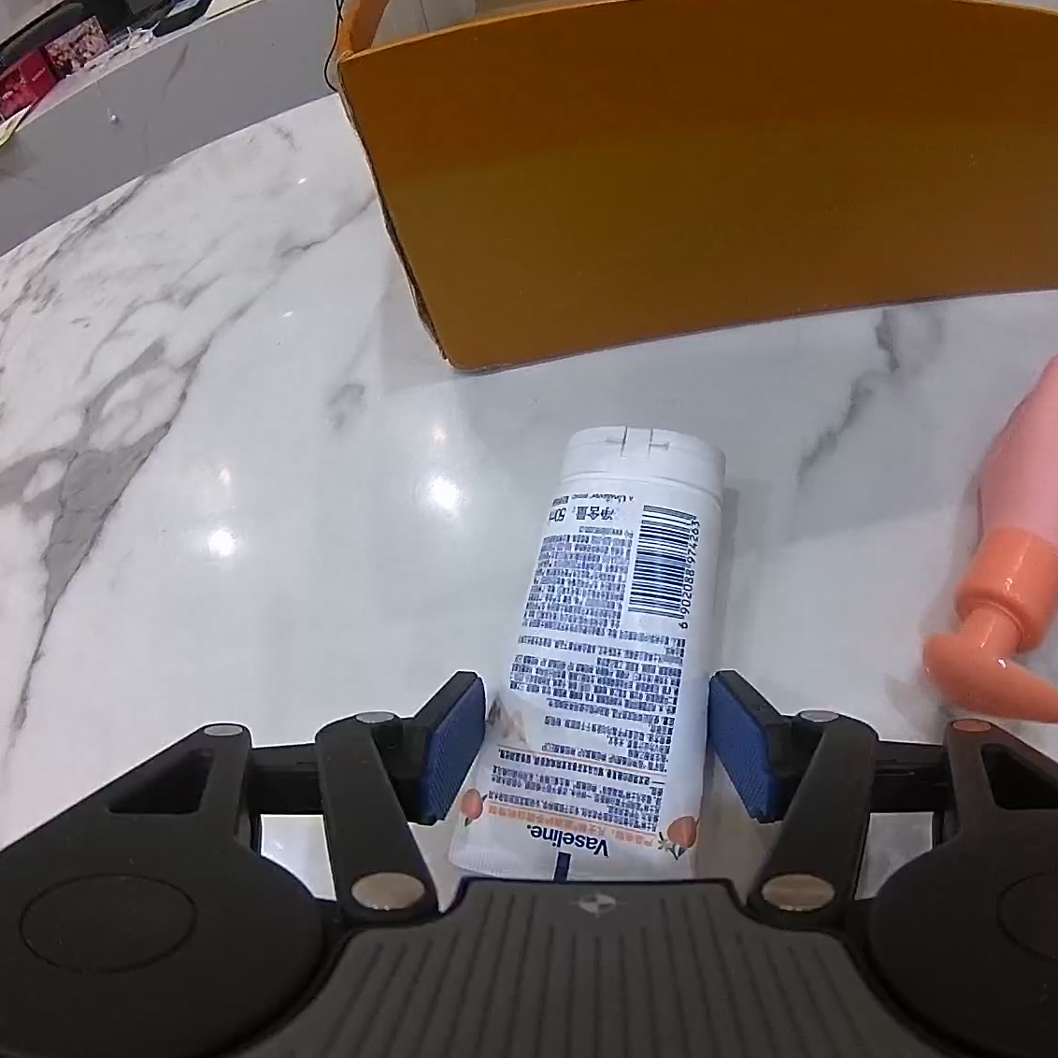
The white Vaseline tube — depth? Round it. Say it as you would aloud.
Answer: Thirteen centimetres.
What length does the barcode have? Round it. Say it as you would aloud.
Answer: Two centimetres.
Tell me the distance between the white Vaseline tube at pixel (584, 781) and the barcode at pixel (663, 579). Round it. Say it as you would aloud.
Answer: Five centimetres.
